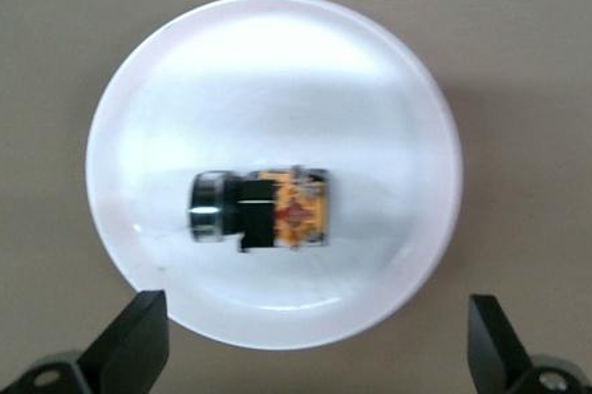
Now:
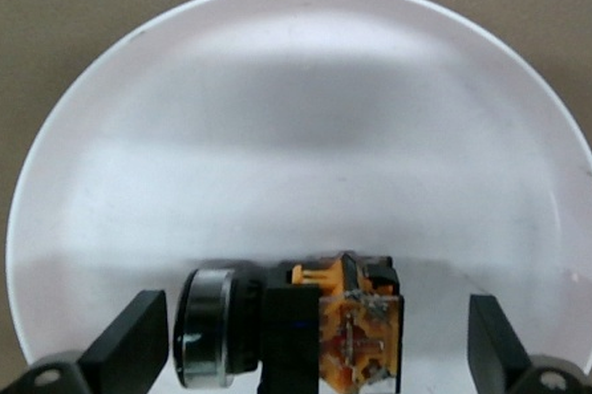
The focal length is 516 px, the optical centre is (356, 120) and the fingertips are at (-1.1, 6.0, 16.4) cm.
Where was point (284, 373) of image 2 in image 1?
[255, 231]
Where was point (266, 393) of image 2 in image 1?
[244, 244]
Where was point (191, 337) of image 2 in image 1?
[200, 209]
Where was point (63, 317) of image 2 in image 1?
[119, 207]
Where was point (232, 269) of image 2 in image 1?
[224, 173]
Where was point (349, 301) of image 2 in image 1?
[295, 186]
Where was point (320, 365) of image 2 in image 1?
[275, 226]
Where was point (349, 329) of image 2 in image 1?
[294, 205]
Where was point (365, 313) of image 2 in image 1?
[305, 194]
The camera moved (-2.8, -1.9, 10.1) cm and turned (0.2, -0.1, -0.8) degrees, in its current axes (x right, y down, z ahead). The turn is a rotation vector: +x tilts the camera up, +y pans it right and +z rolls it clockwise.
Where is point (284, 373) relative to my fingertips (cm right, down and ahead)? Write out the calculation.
Same point in image 1: (255, 231)
Lens distortion: small
Without the rotation = (255, 231) rotated by (-0.2, 0.1, 0.8) degrees = (254, 231)
Parallax in y = 231 − 373 = -142 px
Pixels from centre = 231 − 120 = 111 px
Depth = (focal length × move down − pixels from centre × move ahead) / parallax = (516 × (-1.9) − 111 × 10.1) / (-142) = (-980.4 − 1121.1) / (-142) = -2101.5 / (-142) = 14.8 cm
Right of the camera = (x − centre x) × depth / focal length = (284 − 356) × 14.8 / 516 = -2.1 cm
Down from the camera = (y − centre y) × depth / focal length = (373 − 120) × 14.8 / 516 = 7.3 cm
From the fingertips = (right, down, depth) − fingertips = (-2.1, 7.3, 14.8) − (-1.1, 6.0, 16.4) = (-1.0, 1.3, -1.6) cm
If I closed now, would that point be between the fingertips? maybe
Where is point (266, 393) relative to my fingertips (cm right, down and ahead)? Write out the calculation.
Same point in image 1: (244, 244)
Lens distortion: small
Without the rotation = (244, 244) rotated by (-0.2, 0.1, 0.8) degrees = (243, 244)
Parallax in y = 244 − 393 = -149 px
Pixels from centre = 244 − 120 = 124 px
Depth = (focal length × move down − pixels from centre × move ahead) / parallax = (516 × (-1.9) − 124 × 10.1) / (-149) = (-980.4 − 1252.4) / (-149) = -2232.8 / (-149) = 15.0 cm
Right of the camera = (x − centre x) × depth / focal length = (266 − 356) × 15.0 / 516 = -2.6 cm
Down from the camera = (y − centre y) × depth / focal length = (393 − 120) × 15.0 / 516 = 7.9 cm
From the fingertips = (right, down, depth) − fingertips = (-2.6, 7.9, 15.0) − (-1.1, 6.0, 16.4) = (-1.5, 1.9, -1.4) cm
If I closed now, would that point be between the fingertips? no
